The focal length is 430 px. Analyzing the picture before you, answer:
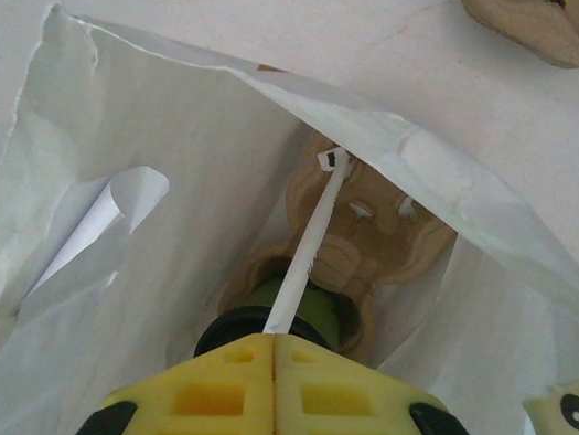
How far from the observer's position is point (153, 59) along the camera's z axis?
0.298ft

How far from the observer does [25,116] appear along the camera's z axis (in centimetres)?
7.3

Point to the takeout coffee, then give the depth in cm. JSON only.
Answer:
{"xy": [318, 315], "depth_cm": 26.7}

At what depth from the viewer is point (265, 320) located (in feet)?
0.785

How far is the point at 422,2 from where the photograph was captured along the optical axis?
0.285 m

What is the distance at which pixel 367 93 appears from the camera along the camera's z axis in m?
0.308

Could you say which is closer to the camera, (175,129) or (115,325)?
(175,129)

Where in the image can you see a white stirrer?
(309, 250)

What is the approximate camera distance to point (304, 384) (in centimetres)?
7.2

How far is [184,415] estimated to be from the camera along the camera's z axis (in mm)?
66

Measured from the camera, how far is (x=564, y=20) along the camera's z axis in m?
0.212

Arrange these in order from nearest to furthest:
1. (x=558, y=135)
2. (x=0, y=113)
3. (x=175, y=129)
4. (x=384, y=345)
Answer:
(x=175, y=129)
(x=558, y=135)
(x=384, y=345)
(x=0, y=113)

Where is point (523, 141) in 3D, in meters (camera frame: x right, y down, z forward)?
(0.155, -0.050, 0.292)

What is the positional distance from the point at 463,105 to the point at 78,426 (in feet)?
0.938

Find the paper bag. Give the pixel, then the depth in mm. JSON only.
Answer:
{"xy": [137, 121], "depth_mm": 99}

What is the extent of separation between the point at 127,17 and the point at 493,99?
28.4cm

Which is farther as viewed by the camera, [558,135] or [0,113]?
[0,113]

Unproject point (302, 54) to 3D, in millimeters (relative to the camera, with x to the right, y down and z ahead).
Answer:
(10, -119, 312)

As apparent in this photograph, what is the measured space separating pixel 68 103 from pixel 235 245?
22.9 centimetres

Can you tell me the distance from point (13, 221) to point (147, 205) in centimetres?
3.9
